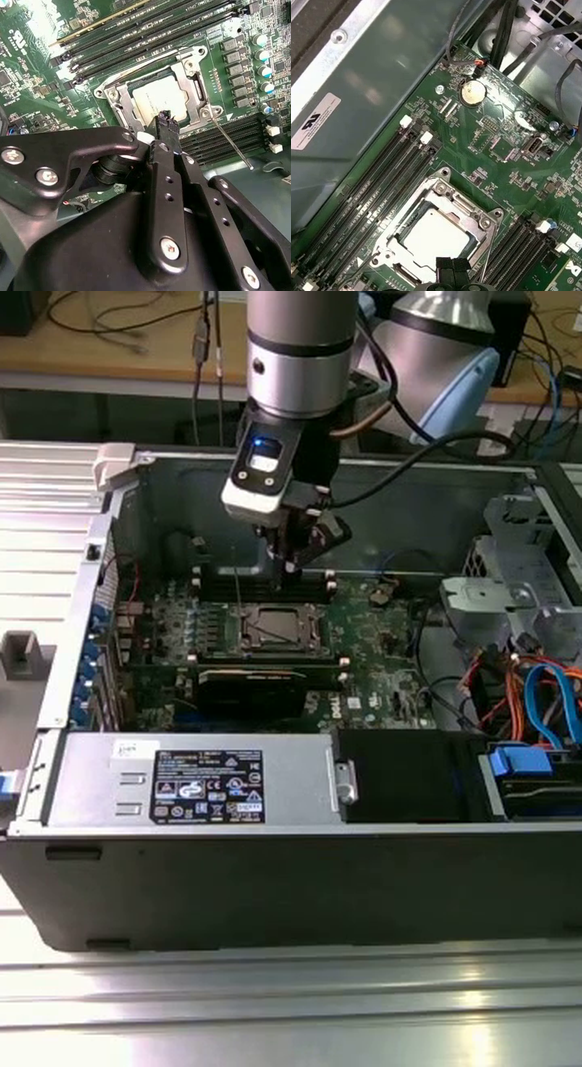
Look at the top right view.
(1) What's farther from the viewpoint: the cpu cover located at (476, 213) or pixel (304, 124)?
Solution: The cpu cover located at (476, 213)
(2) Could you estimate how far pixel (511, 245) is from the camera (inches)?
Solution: 8.8 in
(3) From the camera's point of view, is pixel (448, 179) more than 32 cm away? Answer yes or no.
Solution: No
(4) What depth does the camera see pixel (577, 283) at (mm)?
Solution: 224 mm
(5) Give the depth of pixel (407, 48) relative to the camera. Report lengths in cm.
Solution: 16.1 cm
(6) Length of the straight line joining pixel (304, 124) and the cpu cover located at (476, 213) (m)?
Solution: 0.156 m
